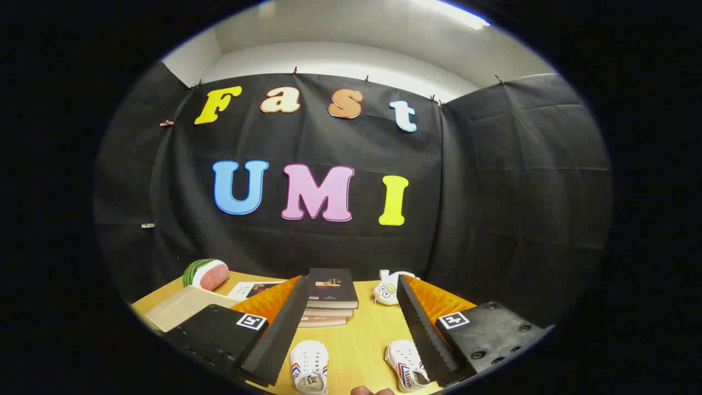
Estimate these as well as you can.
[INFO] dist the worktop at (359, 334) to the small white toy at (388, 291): 23.4 cm
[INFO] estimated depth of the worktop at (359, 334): 40.5 cm
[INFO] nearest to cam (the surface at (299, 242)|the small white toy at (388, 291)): The small white toy at (388, 291)
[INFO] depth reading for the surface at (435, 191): 107.2 cm
